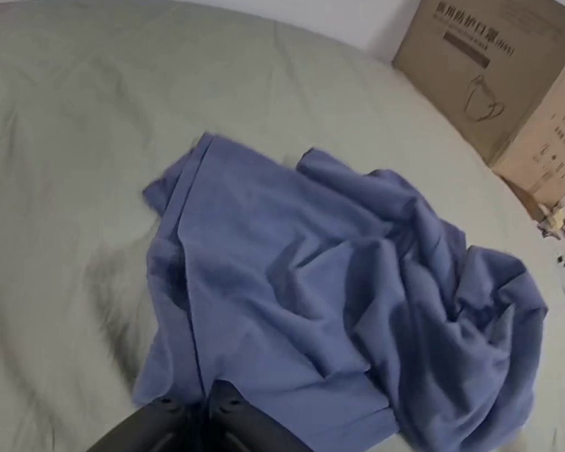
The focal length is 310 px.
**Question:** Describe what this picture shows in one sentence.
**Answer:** A rumpled blue-purple cloth lies on a greenish-grey sheet in front of a dark gripper, with a brown cardboard box at the upper right.

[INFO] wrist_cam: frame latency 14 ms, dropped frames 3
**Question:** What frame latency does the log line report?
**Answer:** 14 ms

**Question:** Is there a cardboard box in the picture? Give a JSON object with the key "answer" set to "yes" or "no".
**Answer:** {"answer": "yes"}

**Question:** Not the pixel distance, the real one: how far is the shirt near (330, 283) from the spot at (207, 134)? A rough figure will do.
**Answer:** 18 centimetres

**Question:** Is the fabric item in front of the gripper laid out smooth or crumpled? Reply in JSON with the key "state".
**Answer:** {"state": "crumpled"}

